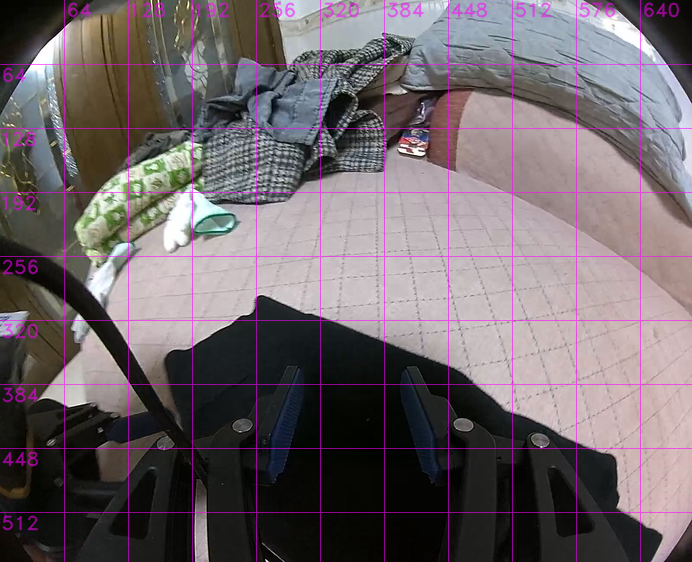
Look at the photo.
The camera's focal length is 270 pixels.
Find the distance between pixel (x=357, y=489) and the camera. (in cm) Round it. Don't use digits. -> eleven centimetres
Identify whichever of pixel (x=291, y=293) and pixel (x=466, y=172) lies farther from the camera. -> pixel (x=466, y=172)
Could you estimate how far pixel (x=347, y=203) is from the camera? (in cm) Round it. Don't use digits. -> thirty-six centimetres
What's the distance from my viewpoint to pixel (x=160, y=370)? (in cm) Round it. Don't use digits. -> nineteen centimetres
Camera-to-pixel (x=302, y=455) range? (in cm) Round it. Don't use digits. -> thirteen centimetres
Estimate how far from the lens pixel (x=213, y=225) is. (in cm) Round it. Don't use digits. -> thirty-two centimetres
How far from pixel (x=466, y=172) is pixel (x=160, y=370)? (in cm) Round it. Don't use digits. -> fifty-seven centimetres
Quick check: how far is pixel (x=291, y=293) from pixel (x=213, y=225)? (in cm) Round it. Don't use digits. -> eighteen centimetres
